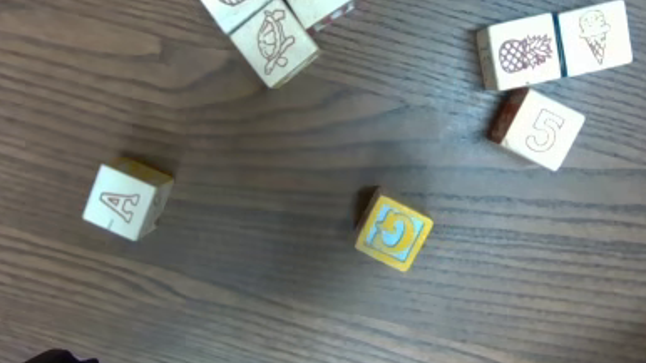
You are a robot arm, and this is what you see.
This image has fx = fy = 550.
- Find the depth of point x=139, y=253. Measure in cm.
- 30.7 cm.
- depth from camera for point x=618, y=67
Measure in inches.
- 10.7 in.
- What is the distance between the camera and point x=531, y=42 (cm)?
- 24.5 cm.
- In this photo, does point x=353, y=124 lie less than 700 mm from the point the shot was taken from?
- Yes.
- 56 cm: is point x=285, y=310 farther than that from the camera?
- No.
